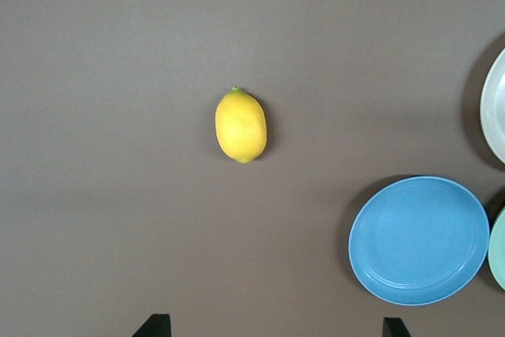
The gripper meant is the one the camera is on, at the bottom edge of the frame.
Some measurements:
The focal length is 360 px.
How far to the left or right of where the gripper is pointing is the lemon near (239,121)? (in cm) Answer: 6.1 left
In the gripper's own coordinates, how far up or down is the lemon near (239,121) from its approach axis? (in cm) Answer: 13.1 up
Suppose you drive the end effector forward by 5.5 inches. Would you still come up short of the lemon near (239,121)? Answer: yep
